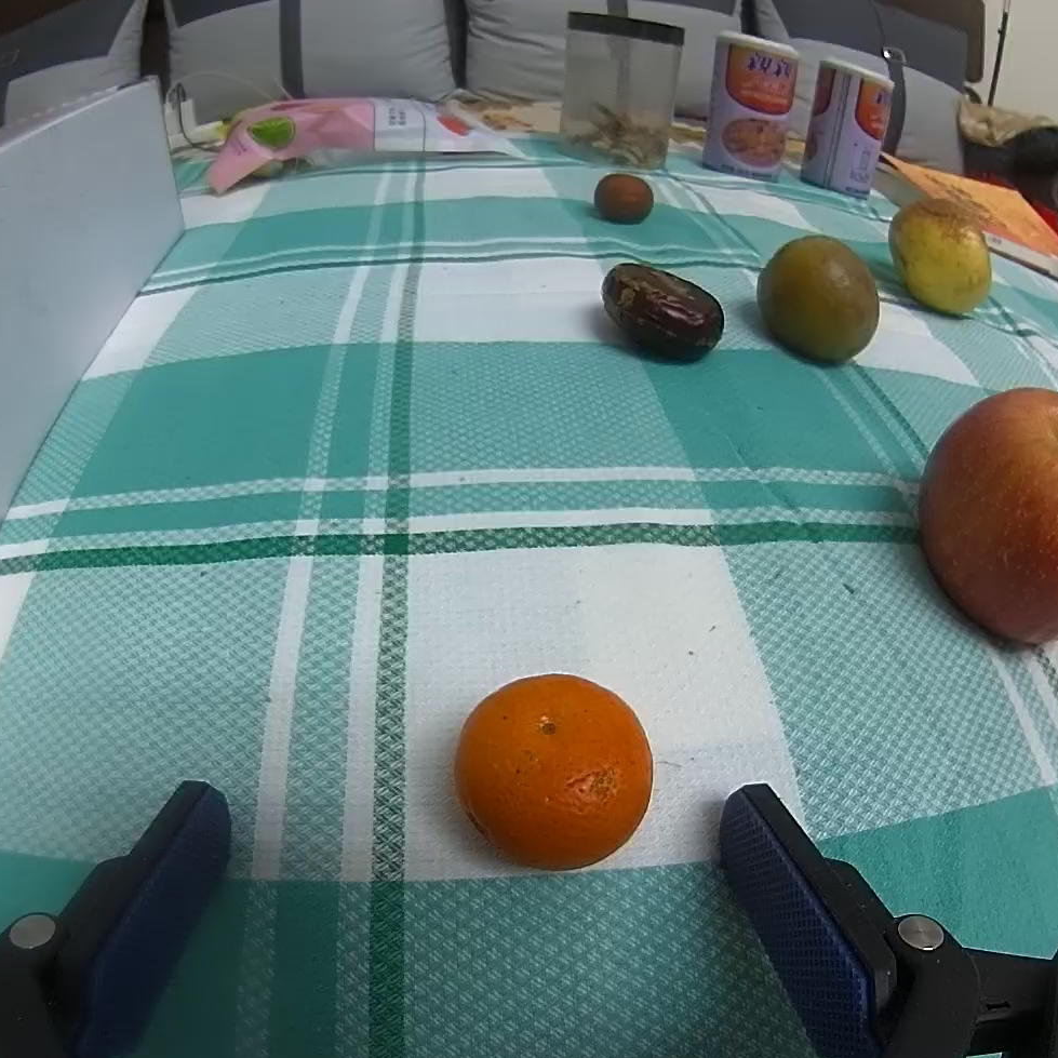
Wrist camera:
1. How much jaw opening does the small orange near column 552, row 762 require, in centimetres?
3 centimetres
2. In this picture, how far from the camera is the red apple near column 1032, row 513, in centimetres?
11 centimetres
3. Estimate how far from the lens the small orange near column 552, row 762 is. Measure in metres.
0.10 metres
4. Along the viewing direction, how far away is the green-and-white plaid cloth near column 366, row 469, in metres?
0.18 metres
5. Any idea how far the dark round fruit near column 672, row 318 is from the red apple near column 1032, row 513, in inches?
5 inches
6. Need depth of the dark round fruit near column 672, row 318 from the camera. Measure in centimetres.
20 centimetres
